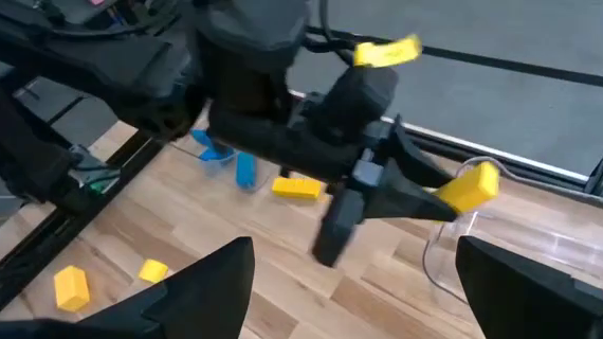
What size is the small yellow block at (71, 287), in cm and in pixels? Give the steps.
Real span ≈ 7.2 cm
Opposite edges: (69, 266), (74, 311)
Apparent span = √((74 - 69)² + (311 - 266)²) = 45 px
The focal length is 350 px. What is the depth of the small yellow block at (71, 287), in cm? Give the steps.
Depth = focal length × real span / apparent span = 350 × 7.2 / 45 = 56.0 cm
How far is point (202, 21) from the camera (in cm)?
19.9
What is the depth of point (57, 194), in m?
0.57
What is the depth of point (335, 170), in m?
0.27
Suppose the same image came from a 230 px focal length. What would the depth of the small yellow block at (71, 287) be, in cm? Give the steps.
Depth = focal length × real span / apparent span = 230 × 7.2 / 45 = 36.8 cm
